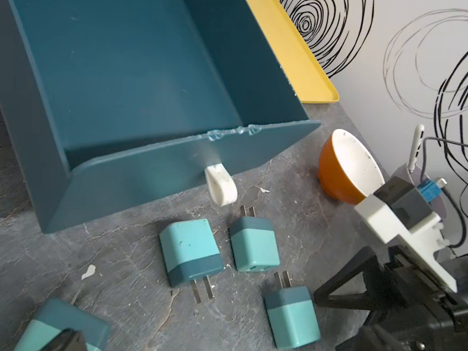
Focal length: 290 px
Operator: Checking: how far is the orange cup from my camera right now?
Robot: 39.4 cm
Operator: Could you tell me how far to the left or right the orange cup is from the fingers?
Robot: right by 17.1 cm
